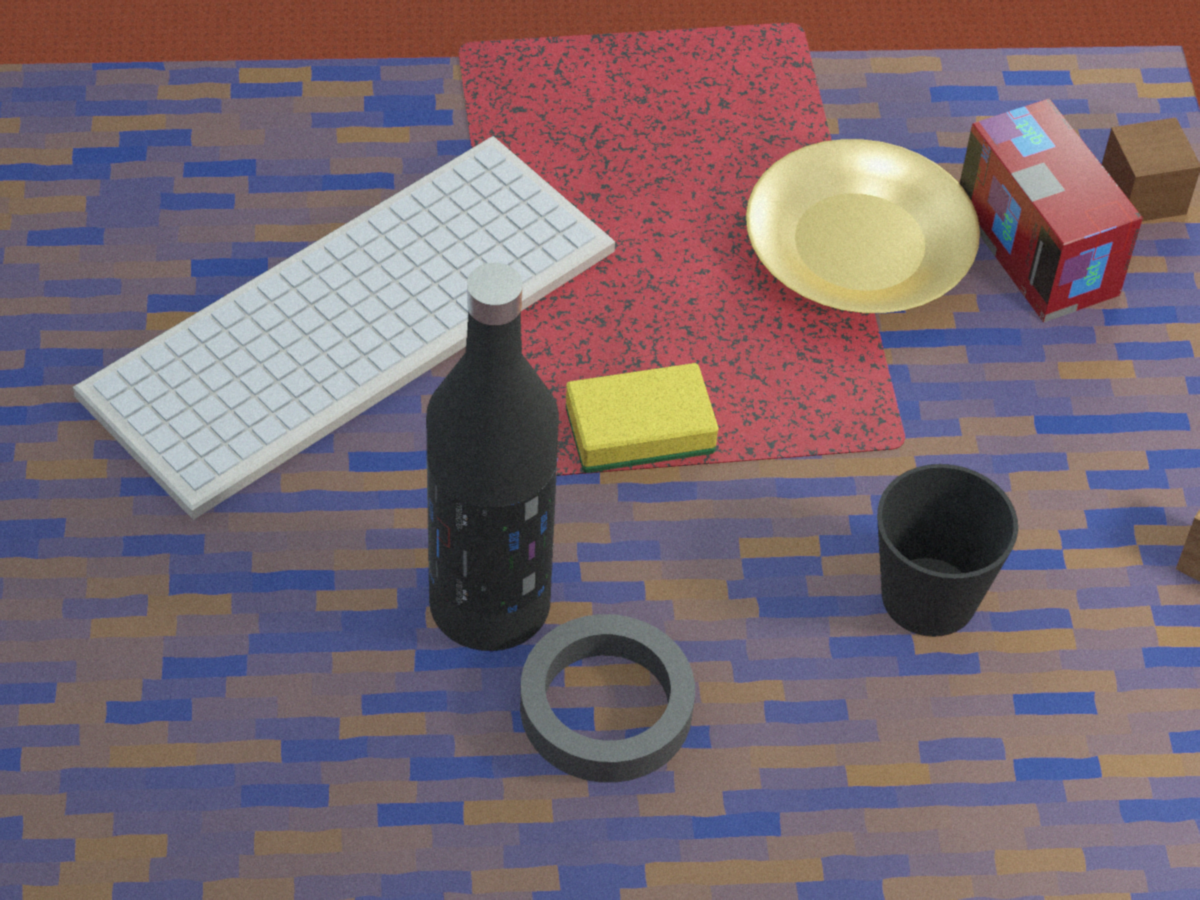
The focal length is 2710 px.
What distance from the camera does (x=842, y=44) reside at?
310.1cm

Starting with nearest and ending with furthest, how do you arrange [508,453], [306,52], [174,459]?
[508,453], [174,459], [306,52]

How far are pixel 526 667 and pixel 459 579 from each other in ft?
0.228

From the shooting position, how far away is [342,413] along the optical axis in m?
1.762

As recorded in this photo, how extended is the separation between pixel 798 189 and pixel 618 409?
25.0 centimetres

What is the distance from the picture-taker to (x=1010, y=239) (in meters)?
1.856

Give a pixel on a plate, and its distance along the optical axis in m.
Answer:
(863, 225), 1.893 m

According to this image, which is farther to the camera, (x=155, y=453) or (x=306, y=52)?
(x=306, y=52)

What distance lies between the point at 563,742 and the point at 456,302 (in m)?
0.356

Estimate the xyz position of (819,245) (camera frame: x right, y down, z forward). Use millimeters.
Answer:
(152, -142, 1880)

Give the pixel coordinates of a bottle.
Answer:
[491,478]

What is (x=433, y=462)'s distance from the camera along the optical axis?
5.090ft

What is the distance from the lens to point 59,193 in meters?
1.888

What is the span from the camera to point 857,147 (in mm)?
1917

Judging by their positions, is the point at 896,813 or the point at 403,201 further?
the point at 403,201

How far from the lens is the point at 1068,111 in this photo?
6.489 feet

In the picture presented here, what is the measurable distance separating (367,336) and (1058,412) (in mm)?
462

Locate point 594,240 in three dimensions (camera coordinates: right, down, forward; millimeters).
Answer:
(-4, -144, 1861)

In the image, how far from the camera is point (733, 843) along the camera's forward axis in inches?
62.81
